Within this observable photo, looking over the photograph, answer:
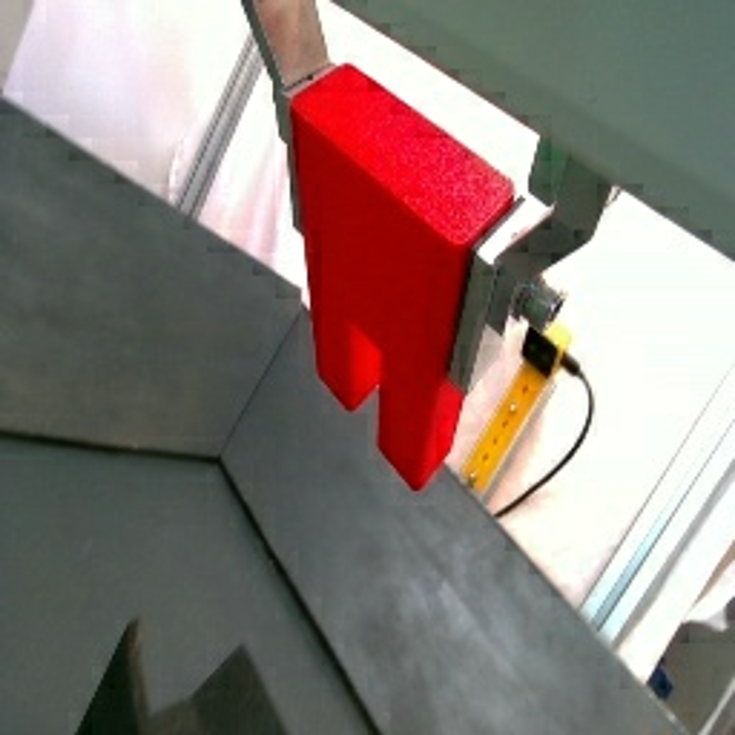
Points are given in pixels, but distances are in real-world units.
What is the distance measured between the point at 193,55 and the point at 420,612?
2.990 ft

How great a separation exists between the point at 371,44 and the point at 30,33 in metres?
0.573

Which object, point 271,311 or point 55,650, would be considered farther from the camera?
point 271,311

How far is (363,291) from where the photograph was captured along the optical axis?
0.445ft

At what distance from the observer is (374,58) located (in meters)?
0.813

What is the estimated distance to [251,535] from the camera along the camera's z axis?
47.5 centimetres

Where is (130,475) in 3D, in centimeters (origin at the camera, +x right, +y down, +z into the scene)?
(-21.4, 7.3, 41.9)

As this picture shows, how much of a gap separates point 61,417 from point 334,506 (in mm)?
265

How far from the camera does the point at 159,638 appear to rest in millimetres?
317

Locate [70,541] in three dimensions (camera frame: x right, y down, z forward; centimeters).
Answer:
(-21.2, 9.4, 32.7)

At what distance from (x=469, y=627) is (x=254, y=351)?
349 millimetres

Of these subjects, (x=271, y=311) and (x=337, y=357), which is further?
(x=271, y=311)

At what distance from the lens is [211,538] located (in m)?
0.430

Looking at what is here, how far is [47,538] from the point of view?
12.44 inches

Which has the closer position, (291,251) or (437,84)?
(437,84)

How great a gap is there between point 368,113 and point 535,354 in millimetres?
449

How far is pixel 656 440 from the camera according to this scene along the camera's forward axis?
0.509 metres

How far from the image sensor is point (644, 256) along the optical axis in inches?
21.70

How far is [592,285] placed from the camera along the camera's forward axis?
1.876 ft

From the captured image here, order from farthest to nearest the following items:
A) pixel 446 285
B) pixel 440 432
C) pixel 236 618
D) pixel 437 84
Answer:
pixel 437 84
pixel 236 618
pixel 440 432
pixel 446 285

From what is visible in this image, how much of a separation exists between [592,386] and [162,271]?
20.16 inches

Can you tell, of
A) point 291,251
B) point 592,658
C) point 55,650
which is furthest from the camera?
point 291,251

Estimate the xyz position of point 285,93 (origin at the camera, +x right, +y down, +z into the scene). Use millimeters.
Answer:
(-21, -58, 126)
